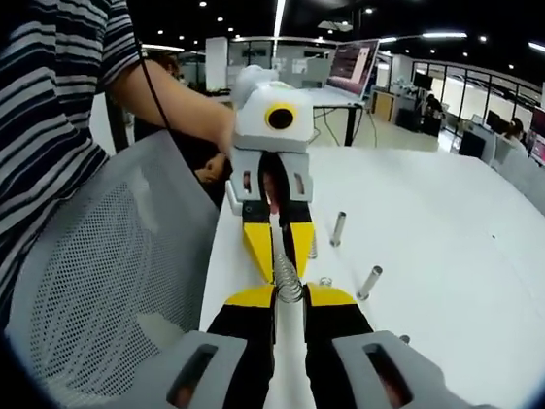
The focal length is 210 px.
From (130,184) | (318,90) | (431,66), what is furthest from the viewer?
(431,66)

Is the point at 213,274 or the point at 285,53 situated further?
the point at 285,53

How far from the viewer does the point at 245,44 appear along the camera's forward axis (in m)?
4.58

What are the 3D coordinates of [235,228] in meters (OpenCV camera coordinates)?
(-0.062, 0.041, 0.343)

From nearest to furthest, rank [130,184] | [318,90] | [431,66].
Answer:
1. [130,184]
2. [318,90]
3. [431,66]

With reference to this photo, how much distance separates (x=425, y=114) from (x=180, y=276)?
5.86m

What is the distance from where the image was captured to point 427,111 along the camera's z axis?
3.74m

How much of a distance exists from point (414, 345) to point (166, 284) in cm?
32.5

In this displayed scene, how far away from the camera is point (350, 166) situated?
1.739 ft

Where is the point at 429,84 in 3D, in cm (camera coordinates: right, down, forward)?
(382.4, -293.5, 326.6)

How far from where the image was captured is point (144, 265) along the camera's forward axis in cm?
22.4

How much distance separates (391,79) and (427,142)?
2.43 meters

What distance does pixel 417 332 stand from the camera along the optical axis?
16.6 cm

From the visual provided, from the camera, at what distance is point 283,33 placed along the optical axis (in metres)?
4.41

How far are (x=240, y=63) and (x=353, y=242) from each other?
244.71 inches

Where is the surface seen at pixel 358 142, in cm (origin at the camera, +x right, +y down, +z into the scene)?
(146.9, -105.8, 317.9)

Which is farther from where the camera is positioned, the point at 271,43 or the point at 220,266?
the point at 271,43

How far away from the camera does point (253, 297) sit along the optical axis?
0.10 meters

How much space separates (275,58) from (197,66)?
89.74 inches

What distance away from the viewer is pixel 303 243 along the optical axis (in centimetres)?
18.4

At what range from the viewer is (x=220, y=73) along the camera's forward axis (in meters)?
4.89

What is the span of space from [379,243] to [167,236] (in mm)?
328

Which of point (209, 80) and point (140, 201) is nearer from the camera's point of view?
point (140, 201)
